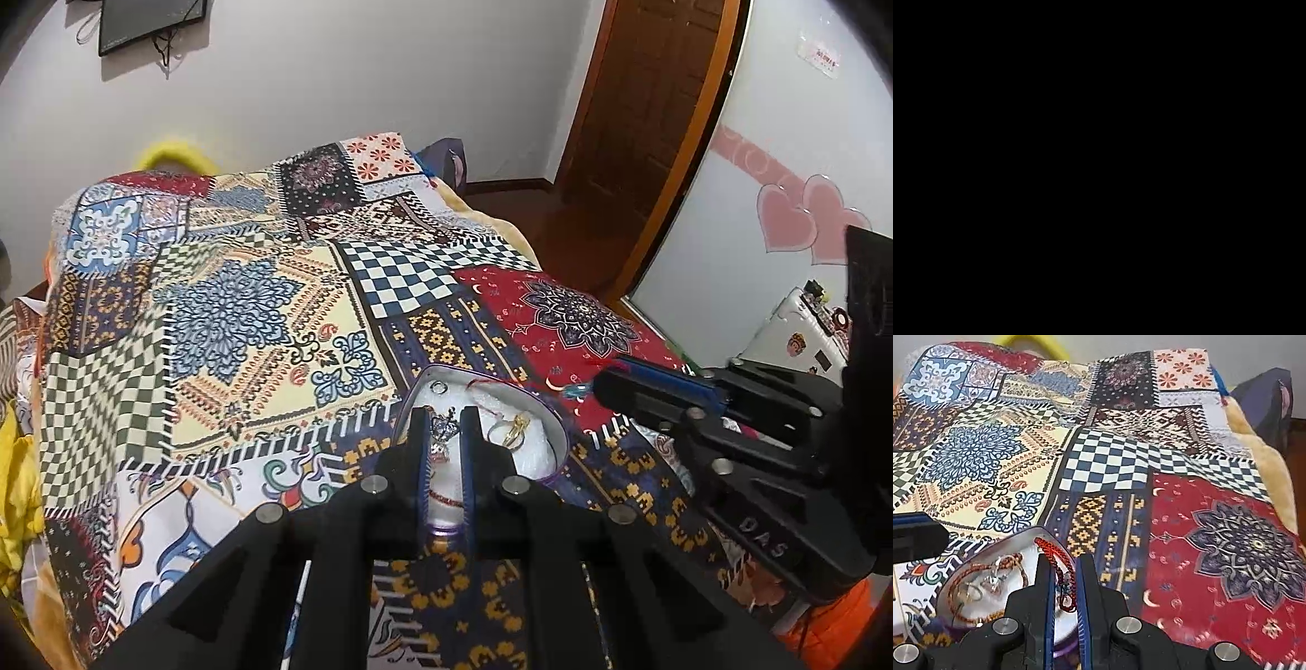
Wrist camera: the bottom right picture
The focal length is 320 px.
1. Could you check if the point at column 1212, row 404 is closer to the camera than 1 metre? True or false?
True.
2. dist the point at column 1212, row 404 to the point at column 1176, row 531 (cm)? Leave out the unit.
42.6
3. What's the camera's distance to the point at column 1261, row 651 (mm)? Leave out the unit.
163
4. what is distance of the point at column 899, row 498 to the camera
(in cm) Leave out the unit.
31.1
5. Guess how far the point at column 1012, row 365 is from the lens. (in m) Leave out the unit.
0.664
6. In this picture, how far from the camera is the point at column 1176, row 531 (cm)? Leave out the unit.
24.7
